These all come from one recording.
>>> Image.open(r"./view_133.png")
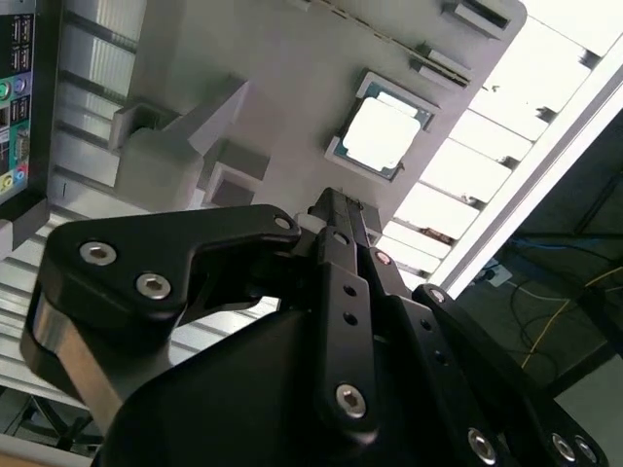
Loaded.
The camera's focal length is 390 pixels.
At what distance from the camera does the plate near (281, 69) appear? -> 25.8 cm
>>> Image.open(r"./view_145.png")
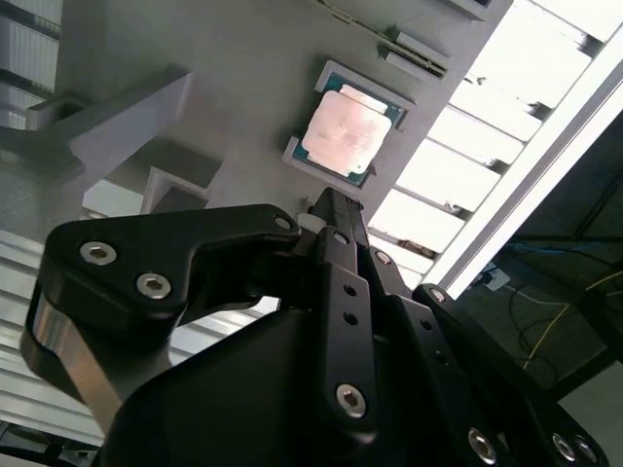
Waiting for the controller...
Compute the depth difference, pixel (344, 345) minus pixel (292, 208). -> -19.6 cm
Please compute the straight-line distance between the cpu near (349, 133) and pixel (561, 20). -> 12.9 cm
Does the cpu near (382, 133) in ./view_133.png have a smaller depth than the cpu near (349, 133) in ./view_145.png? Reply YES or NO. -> NO
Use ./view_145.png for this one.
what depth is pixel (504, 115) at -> 23.6 cm
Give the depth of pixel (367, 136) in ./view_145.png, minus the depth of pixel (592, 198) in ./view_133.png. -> -93.1 cm
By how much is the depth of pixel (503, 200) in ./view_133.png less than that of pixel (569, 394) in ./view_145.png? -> 131.0 cm
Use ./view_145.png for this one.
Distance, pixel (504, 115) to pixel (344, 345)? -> 21.9 cm
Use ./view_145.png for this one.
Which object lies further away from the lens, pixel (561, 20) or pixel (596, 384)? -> pixel (596, 384)
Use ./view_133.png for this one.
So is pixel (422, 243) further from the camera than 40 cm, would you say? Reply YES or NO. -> NO
